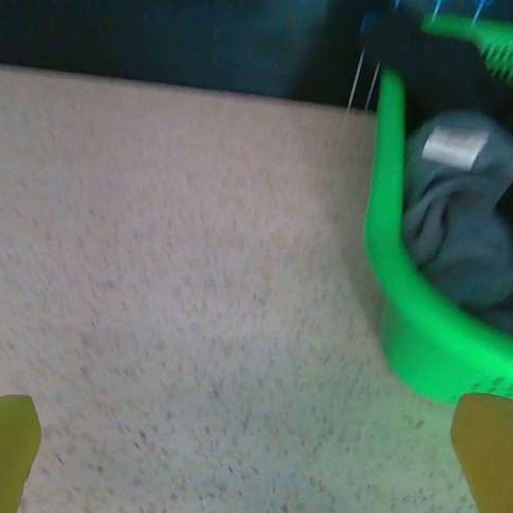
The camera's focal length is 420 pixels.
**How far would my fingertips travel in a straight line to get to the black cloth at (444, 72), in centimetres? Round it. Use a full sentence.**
The black cloth at (444, 72) sits 28 centimetres from the gripper's fingertips.

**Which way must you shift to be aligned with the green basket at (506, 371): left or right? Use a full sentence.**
For alignment with the green basket at (506, 371), the direction of travel is right.

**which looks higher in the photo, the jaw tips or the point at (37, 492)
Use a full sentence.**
The jaw tips are higher in the photo.

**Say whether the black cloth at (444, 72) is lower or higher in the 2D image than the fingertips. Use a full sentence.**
The black cloth at (444, 72) is higher in the 2D image.

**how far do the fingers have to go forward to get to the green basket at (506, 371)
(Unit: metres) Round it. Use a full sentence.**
The along-axis distance from the fingertips to the green basket at (506, 371) works out to 0.04 metres.

